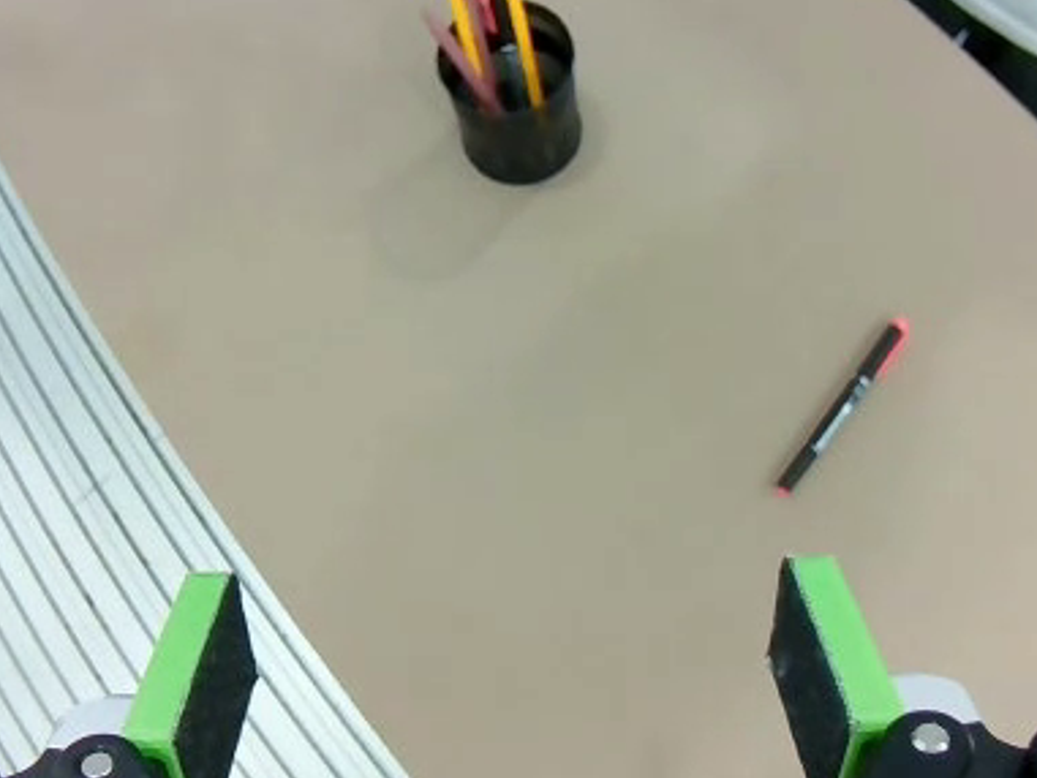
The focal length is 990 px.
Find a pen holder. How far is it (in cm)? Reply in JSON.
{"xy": [523, 142], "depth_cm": 60.1}
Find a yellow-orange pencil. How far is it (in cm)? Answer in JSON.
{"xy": [515, 20], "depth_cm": 57.6}
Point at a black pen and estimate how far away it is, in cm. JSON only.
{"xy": [891, 341], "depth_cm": 58.2}
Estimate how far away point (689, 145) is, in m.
0.65
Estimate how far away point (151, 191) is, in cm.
68.7
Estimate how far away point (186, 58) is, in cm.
71.9
